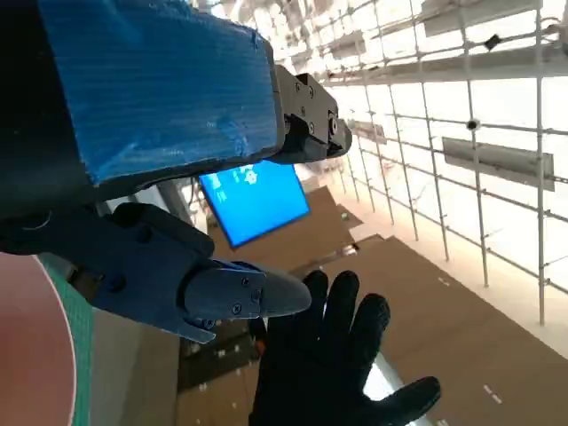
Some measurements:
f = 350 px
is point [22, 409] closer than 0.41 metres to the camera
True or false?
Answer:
true
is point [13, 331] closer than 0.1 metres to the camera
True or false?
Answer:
false
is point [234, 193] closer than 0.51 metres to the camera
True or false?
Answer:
false
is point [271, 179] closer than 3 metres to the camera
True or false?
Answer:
true
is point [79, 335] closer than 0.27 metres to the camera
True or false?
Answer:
false
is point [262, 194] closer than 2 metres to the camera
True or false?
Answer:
true
